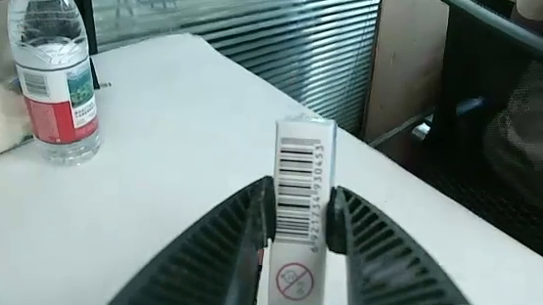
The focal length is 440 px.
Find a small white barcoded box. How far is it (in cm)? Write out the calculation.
Location: (304, 139)
Edge pixels: (276, 229), (325, 232)
Span in pixels = sqrt((325 - 276)^2 + (232 - 229)^2) = 49 px
Actual span: about 1.6 cm
Depth = focal length * actual span / span in pixels = 440 * 1.6 / 49 = 14.4 cm
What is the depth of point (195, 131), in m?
0.557
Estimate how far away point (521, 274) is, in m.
0.456
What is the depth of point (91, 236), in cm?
41.0
